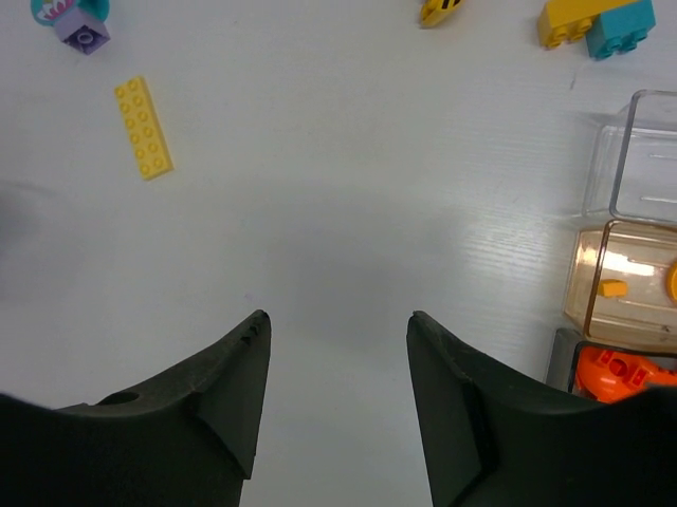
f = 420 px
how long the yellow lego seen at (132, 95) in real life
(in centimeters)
9.6 centimeters
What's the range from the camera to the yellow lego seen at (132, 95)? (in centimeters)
40.0 centimeters
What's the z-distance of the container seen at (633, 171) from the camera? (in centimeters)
31.2 centimeters
